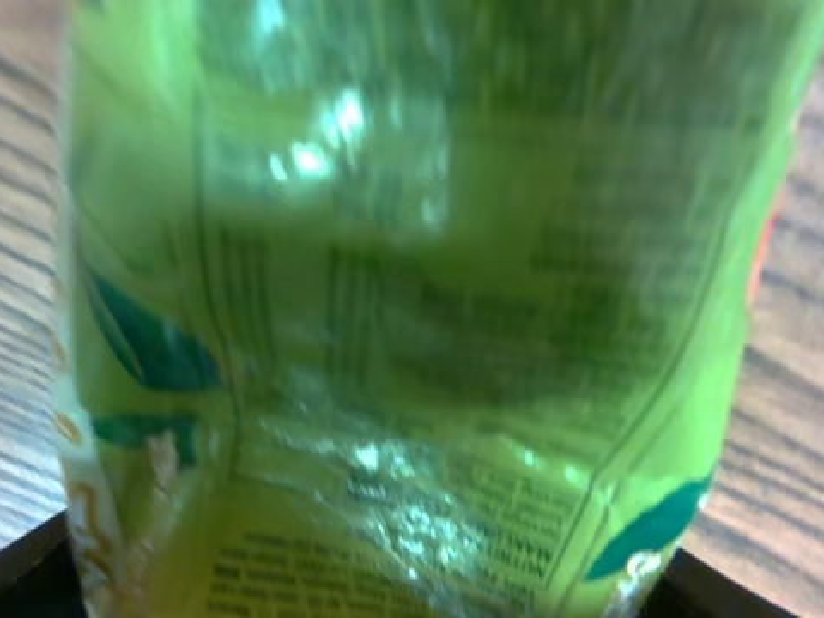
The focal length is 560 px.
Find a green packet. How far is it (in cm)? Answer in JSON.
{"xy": [421, 198], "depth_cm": 8.0}
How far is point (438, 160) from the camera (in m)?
0.079
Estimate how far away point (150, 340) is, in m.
0.085
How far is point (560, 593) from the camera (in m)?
0.063
